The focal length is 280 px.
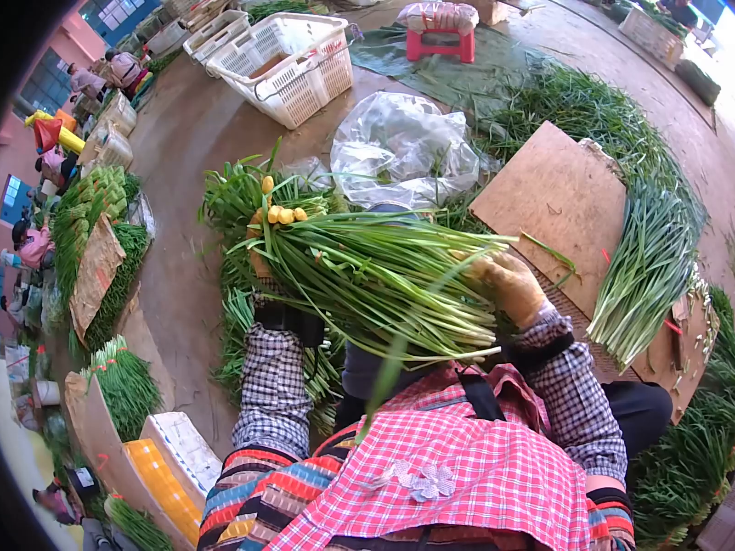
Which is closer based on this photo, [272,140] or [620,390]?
[620,390]

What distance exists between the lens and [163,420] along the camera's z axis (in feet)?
2.664

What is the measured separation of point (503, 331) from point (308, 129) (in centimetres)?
115.9

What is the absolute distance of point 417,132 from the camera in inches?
38.71

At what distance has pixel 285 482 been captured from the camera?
178mm

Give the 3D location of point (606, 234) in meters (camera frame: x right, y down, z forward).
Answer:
(0.495, -0.093, 0.428)

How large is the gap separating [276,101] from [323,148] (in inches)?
11.51

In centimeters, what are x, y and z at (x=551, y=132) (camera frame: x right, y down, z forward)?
(41.7, -34.4, 49.1)

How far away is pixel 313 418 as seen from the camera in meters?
0.777

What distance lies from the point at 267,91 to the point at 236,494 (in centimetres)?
111.9

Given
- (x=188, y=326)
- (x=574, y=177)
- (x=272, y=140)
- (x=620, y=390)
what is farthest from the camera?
(x=272, y=140)

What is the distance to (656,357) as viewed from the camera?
13.37 inches

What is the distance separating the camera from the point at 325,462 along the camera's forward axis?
201mm

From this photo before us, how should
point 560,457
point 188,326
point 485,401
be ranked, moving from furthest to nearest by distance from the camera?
point 188,326 > point 485,401 > point 560,457

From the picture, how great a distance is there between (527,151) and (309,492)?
2.180 feet

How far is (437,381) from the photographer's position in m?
0.401

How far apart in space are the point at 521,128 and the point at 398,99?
20.14 inches

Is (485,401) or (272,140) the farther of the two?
(272,140)

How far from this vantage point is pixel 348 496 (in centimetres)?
17.1

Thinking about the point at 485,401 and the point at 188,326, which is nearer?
the point at 485,401

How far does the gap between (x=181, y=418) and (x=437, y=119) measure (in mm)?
1574

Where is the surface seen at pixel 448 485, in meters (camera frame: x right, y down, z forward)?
(0.058, 0.163, 0.167)

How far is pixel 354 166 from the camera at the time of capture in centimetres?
81.6
